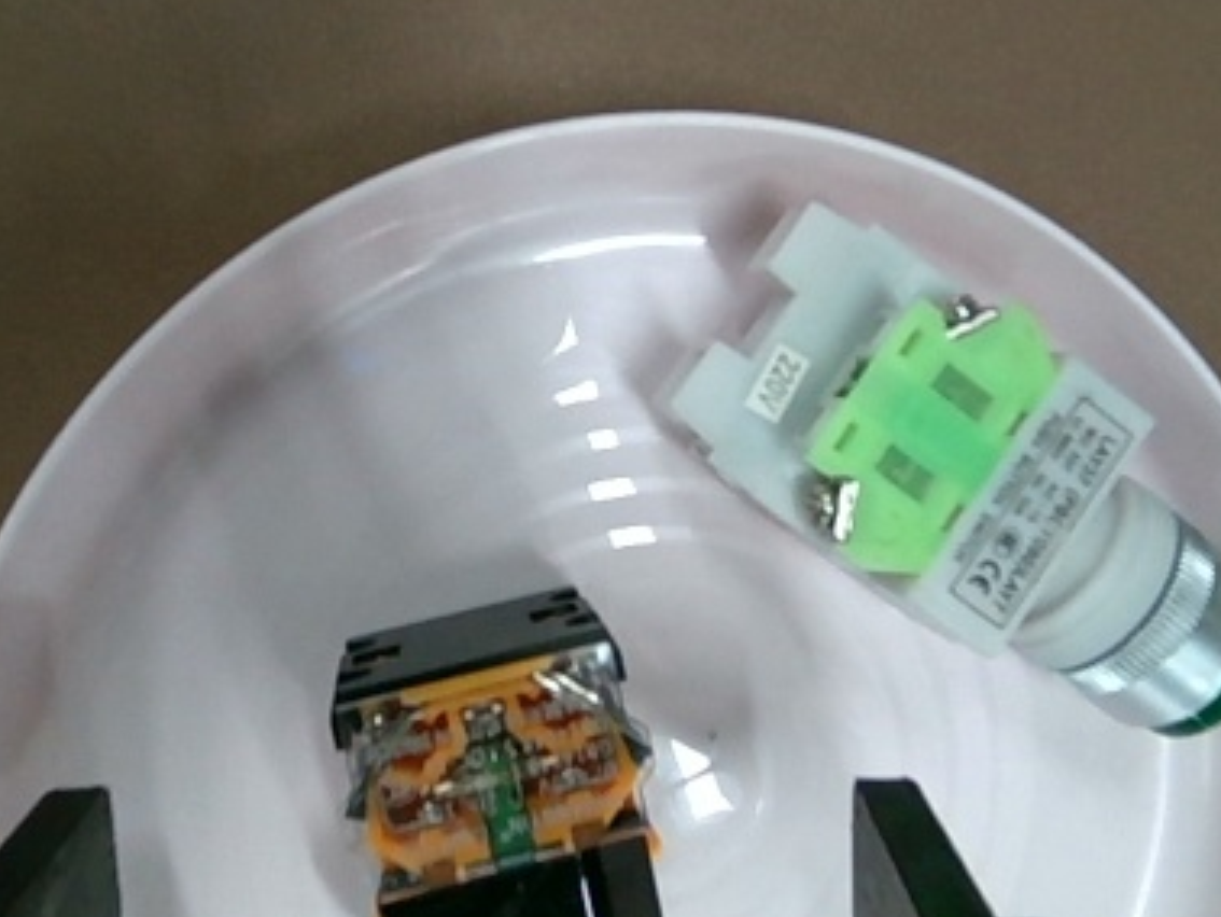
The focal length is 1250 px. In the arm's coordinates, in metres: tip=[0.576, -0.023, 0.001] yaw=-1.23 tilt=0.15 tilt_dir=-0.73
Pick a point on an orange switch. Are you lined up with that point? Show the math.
Orange switch: pixel (499, 812)
Going straight down, the gripper lands at: (484, 805)
Error right in the picture ≈ 0.000 m
Error up in the picture ≈ 0.008 m
Picture right, in the arm's axes = (cos(yaw), sin(yaw)) = (cos(-1.23), sin(-1.23)) = (0.334, -0.942)
Picture up, in the arm's axes = (-sin(yaw), cos(yaw)) = (0.942, 0.334)
Move = error right × picture right + error up × picture up = 0.000 × (0.334, -0.942) + 0.008 × (0.942, 0.334) = (0.008, 0.003) m
New position = tip + move = (0.576, -0.023) + (0.008, 0.003) = (0.584, -0.020) m
Distance to move = √(0.008² + 0.003²) = 0.009 m
Lined up (within 0.02 m)? 0.009 < 0.02, so yes
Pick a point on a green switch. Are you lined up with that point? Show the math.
Green switch: pixel (980, 492)
Going straight down, the gripper lands at: (484, 805)
Error right in the picture ≈ 0.057 m
Error up in the picture ≈ 0.044 m
Picture right, in the arm's axes = (cos(yaw), sin(yaw)) = (cos(-1.23), sin(-1.23)) = (0.334, -0.942)
Picture up, in the arm's axes = (-sin(yaw), cos(yaw)) = (0.942, 0.334)
Move = error right × picture right + error up × picture up = 0.057 × (0.334, -0.942) + 0.044 × (0.942, 0.334) = (0.060, -0.039) m
New position = tip + move = (0.576, -0.023) + (0.060, -0.039) = (0.636, -0.062) m
Distance to move = √(0.060² + (-0.039)²) = 0.072 m
Lined up (within 0.02 m)? 0.072 ≥ 0.02, so no
